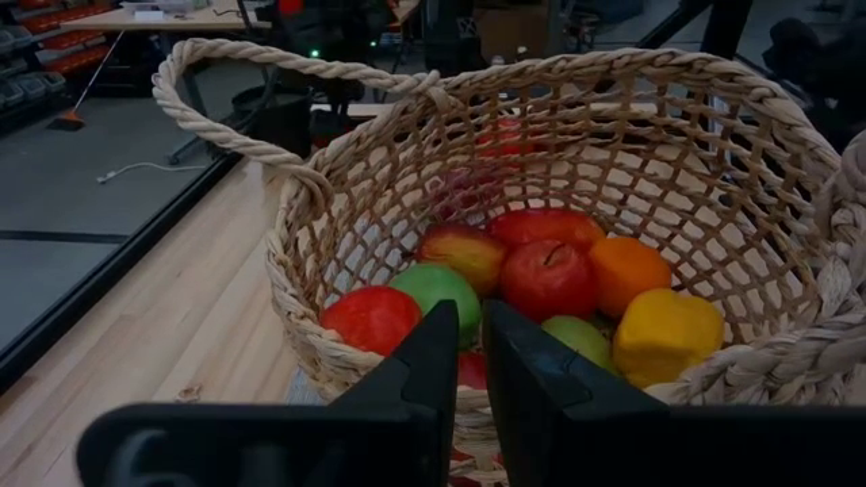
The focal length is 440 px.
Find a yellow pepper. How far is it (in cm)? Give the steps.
Pixel: (671, 325)
Edge pixels: (616, 363), (709, 303)
Apparent span = sqrt((709 - 616)^2 + (363 - 303)^2) = 111 px
True span: about 8.0 cm
Distance from the camera = focal length * true span / apparent span = 440 * 8.0 / 111 = 31.7 cm
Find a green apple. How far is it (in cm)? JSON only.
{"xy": [430, 283], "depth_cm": 32.8}
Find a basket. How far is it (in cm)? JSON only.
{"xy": [771, 265], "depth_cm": 26.2}
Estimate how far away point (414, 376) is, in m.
0.067
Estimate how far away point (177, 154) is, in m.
3.074
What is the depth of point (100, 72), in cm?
371.8
